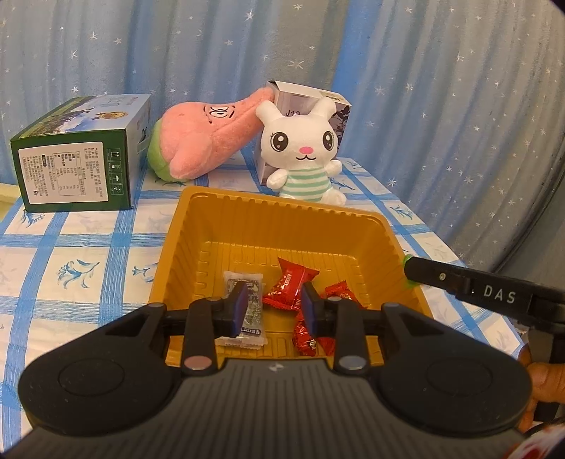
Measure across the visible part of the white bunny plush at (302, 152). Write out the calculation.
Physical size ≈ 11.6 cm
Edges: (262, 157), (336, 149)
Size in the image = √((336 − 262)² + (157 − 149)²) = 74 px
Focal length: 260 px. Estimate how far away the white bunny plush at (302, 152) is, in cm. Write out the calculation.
Depth = focal length × physical size / size in the image = 260 × 11.6 / 74 = 40.8 cm
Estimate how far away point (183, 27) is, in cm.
47.1
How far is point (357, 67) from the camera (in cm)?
58.9
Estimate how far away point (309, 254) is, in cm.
36.0
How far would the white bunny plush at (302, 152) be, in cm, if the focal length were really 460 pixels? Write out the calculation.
Depth = focal length × physical size / size in the image = 460 × 11.6 / 74 = 72.1 cm
